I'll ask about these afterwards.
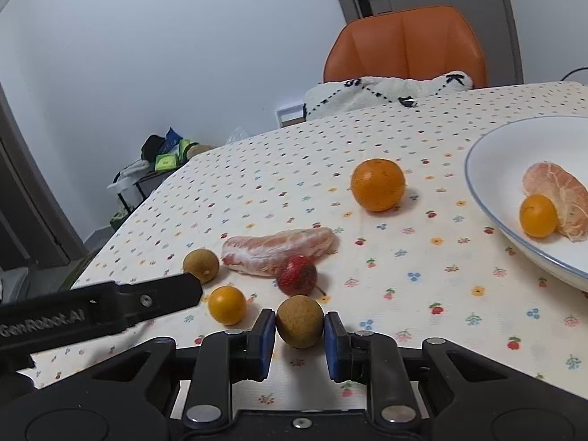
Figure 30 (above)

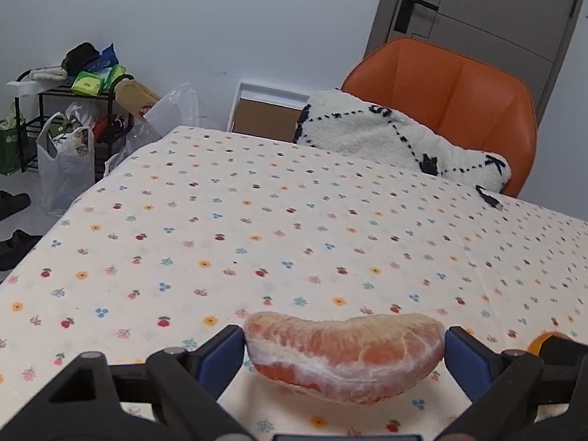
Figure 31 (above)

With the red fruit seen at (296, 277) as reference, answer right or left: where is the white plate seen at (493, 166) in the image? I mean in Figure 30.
right
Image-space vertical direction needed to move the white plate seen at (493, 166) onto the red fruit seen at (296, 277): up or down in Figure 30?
down
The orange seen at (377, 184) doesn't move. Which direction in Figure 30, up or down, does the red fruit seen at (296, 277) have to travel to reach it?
up
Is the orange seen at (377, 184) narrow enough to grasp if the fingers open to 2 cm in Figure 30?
No
